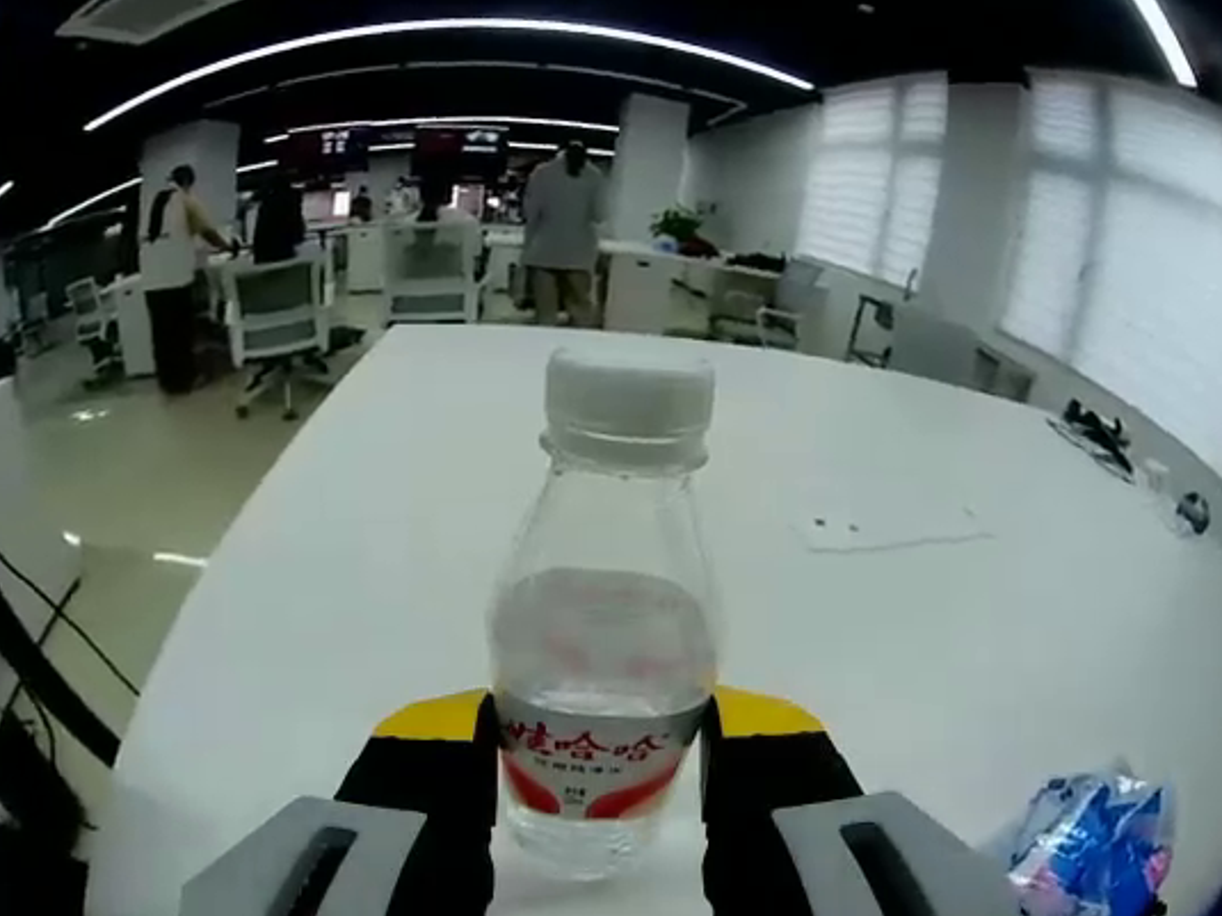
the bottle depth value:
86 mm
the bottle grip opening:
44 mm
